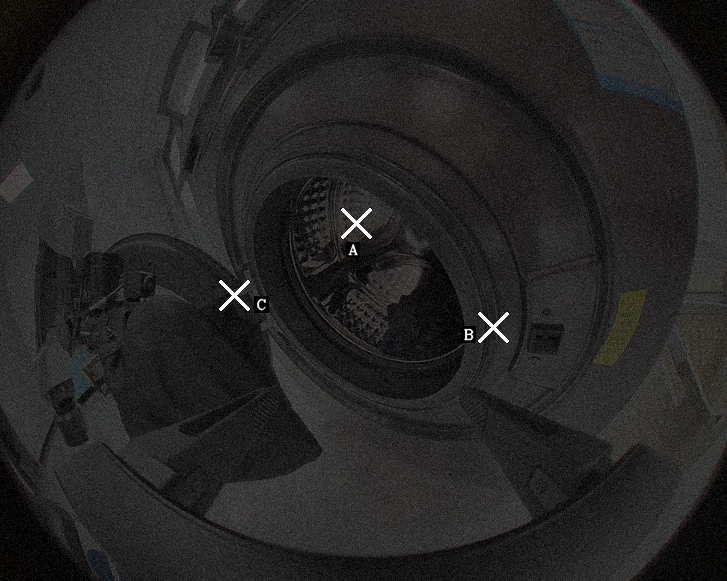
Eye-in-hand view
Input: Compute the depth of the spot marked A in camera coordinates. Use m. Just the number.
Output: 0.497
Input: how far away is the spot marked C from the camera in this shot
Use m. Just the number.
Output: 0.298
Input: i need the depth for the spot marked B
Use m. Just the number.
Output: 0.115
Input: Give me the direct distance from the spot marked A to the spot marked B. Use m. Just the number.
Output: 0.443
